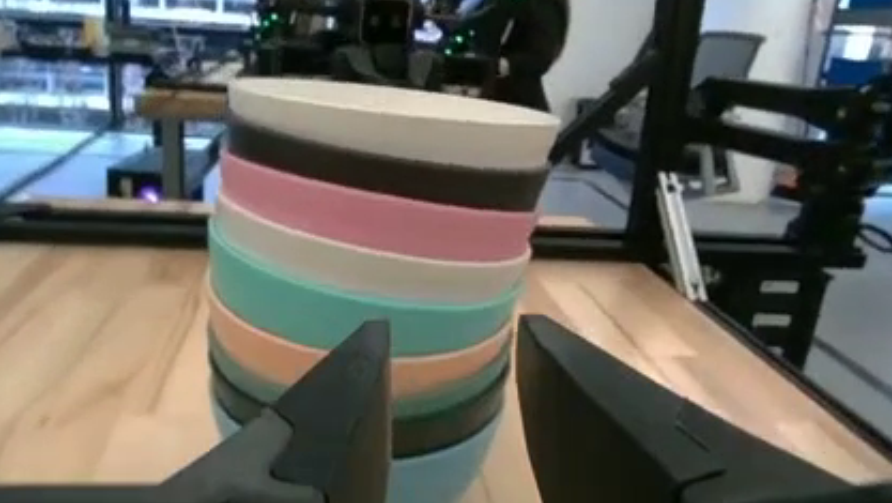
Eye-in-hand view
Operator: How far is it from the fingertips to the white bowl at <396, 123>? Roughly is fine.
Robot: 14 centimeters
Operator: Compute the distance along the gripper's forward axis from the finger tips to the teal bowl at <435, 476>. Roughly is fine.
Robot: 14 centimeters
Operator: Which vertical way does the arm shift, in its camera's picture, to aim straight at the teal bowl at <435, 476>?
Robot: Down
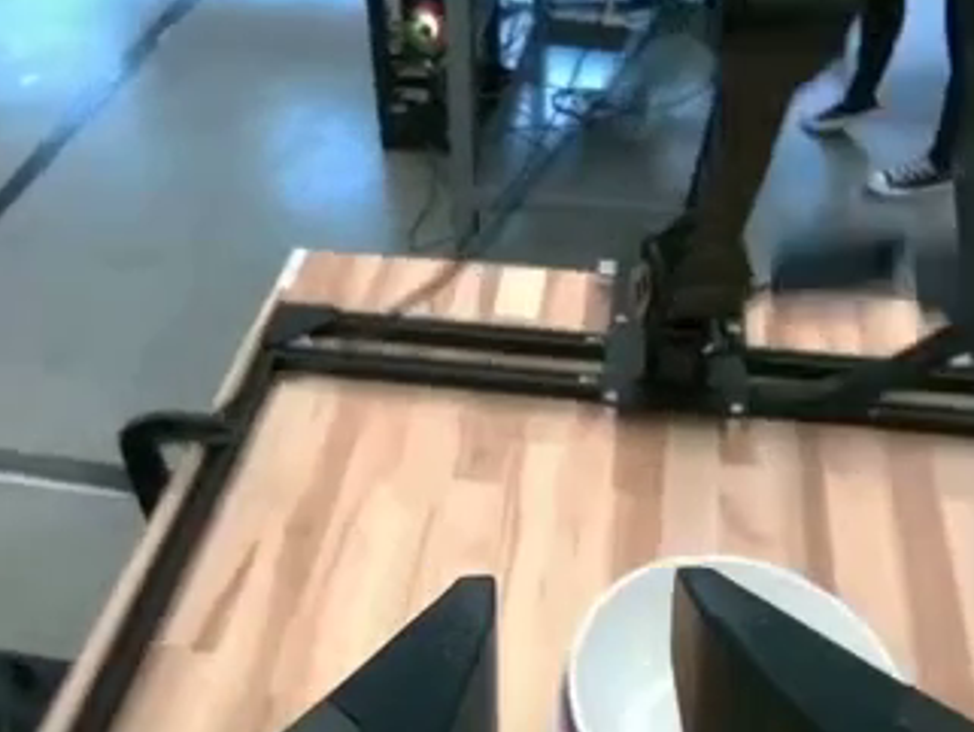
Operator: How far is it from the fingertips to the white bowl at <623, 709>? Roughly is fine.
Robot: 35 centimeters
